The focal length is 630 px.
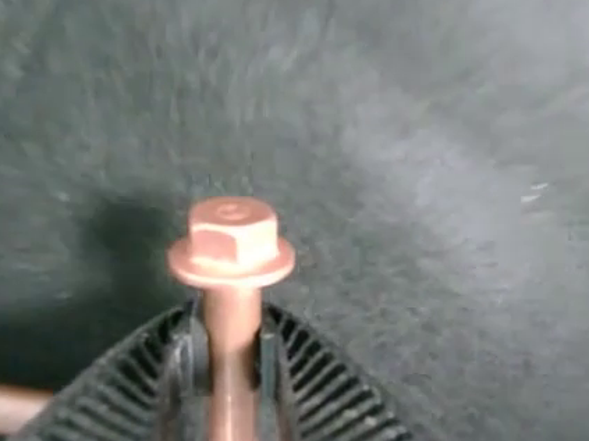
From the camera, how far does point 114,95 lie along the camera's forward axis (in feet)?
0.439

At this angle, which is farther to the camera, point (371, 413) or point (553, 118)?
point (553, 118)

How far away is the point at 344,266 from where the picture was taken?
0.472 feet

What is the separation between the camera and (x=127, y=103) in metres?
0.134

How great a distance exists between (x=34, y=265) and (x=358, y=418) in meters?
0.085

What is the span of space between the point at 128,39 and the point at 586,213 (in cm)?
10.7

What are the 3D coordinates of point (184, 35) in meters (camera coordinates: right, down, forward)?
(-0.023, -0.038, 0.132)

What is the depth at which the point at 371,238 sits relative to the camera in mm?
143

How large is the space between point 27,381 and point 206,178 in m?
0.065

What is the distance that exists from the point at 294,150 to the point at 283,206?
1.3cm

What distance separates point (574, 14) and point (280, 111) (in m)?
0.064

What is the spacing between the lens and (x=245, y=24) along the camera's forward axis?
13.2 centimetres

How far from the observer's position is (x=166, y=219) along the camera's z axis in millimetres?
140

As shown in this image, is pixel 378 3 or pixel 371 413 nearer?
pixel 371 413

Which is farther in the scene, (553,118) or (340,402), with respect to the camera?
(553,118)

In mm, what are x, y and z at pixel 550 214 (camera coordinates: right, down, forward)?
(57, -1, 143)

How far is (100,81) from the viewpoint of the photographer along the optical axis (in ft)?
0.437

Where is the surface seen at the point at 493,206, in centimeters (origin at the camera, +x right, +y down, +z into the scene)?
(4.4, -0.3, 14.2)

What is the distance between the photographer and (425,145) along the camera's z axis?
0.139 metres

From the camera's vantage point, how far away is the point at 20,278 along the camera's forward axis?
0.141 meters

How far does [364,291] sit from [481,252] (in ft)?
0.091
